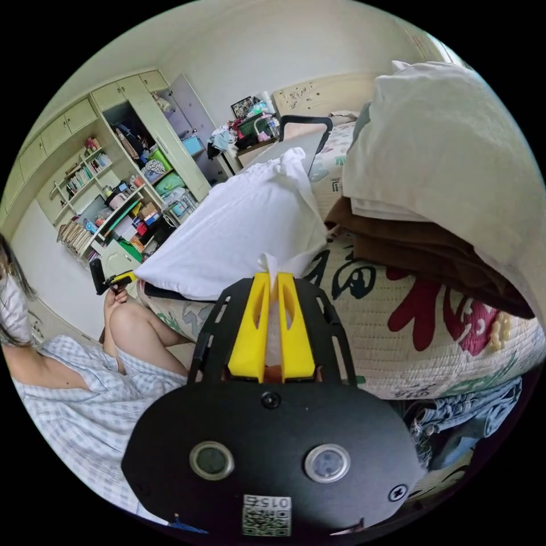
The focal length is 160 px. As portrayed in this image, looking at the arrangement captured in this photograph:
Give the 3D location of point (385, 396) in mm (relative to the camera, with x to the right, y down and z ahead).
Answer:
(162, 170, 157)

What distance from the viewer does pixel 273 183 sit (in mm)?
450

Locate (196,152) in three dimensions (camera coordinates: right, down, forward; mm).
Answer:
(-1357, -2218, 2143)

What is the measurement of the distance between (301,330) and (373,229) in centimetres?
16.8

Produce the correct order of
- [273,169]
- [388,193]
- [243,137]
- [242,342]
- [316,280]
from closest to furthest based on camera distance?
[242,342], [388,193], [316,280], [273,169], [243,137]

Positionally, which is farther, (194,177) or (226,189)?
(194,177)

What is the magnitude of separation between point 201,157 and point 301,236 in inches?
129.74

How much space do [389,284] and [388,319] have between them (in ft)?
0.142

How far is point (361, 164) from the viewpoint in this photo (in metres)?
0.130

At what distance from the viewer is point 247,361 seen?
62 mm

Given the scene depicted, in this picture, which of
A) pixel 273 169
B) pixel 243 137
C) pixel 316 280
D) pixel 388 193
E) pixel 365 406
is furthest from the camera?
pixel 243 137

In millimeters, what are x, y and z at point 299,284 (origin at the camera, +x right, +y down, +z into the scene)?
(17, 5, 104)

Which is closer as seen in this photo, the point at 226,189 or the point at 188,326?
the point at 188,326

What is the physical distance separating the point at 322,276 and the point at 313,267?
0.020 meters

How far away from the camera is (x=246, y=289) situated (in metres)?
0.101

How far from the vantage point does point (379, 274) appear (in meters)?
0.174

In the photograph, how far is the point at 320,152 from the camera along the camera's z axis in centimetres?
55.6

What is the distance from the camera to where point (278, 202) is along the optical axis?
13.98 inches

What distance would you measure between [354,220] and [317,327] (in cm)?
17.5

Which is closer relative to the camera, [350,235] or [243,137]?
[350,235]

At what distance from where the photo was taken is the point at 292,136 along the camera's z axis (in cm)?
123.3

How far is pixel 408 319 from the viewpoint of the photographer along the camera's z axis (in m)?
0.136

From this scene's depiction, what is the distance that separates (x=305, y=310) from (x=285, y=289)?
24mm
